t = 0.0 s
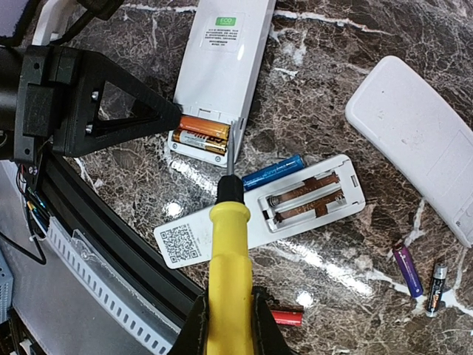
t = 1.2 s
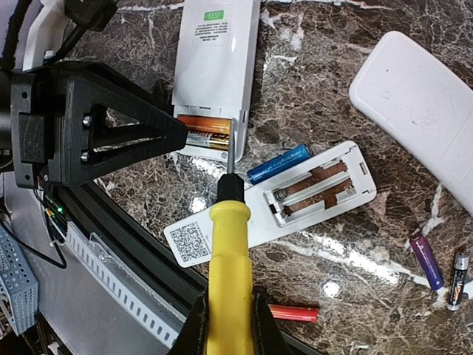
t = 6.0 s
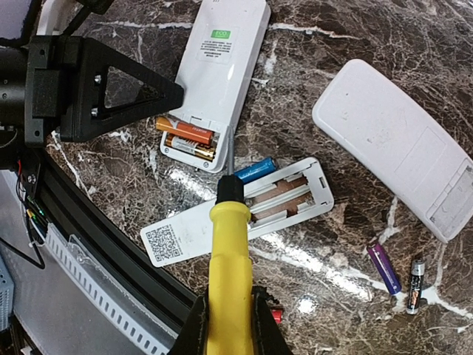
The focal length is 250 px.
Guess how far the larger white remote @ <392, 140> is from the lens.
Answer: 129 mm
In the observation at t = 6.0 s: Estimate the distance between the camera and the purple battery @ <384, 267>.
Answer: 141 mm
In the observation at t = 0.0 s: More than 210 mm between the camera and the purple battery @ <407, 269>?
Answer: no
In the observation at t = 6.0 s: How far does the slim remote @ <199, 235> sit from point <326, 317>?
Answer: 117 mm
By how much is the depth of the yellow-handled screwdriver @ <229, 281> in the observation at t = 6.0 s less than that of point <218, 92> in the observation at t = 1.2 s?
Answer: 69 mm
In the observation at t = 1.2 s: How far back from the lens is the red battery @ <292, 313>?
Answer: 162 mm
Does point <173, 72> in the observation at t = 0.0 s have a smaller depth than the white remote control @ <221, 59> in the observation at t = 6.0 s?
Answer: no
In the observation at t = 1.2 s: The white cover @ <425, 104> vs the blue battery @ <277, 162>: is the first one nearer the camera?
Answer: yes
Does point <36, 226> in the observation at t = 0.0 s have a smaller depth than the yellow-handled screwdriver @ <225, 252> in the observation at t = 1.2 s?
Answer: no
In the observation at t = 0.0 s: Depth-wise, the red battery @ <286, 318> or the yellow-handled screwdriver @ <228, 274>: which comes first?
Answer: the yellow-handled screwdriver
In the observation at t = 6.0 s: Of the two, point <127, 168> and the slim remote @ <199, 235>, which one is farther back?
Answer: point <127, 168>
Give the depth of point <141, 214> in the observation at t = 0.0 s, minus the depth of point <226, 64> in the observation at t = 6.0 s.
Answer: 50 mm
